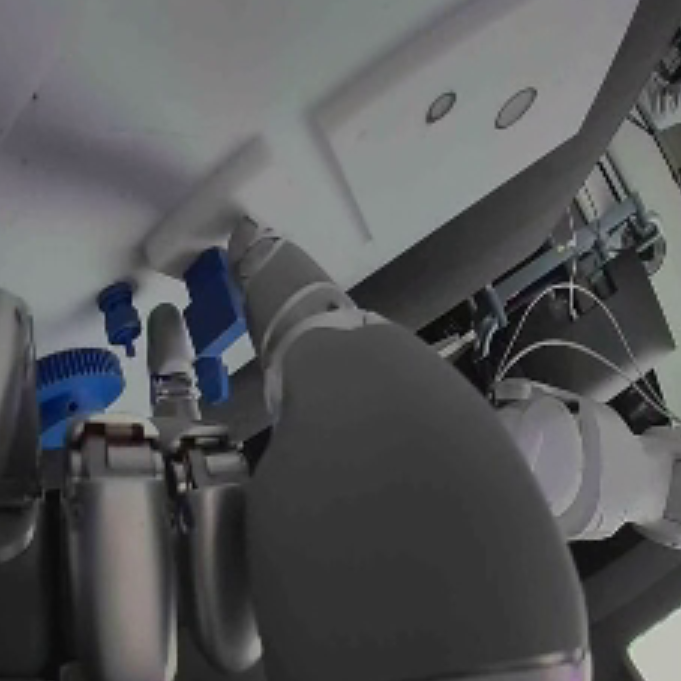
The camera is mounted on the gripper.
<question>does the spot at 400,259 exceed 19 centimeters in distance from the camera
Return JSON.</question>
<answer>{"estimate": true}</answer>
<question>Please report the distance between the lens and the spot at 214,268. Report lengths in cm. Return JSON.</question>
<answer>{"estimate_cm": 13.0}</answer>
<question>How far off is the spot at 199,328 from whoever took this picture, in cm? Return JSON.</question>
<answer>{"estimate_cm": 12.8}</answer>
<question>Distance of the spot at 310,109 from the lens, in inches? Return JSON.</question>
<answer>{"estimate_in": 4.5}</answer>
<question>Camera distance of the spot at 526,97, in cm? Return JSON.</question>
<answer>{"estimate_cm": 16.0}</answer>
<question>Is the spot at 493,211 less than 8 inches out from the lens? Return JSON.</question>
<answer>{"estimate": false}</answer>
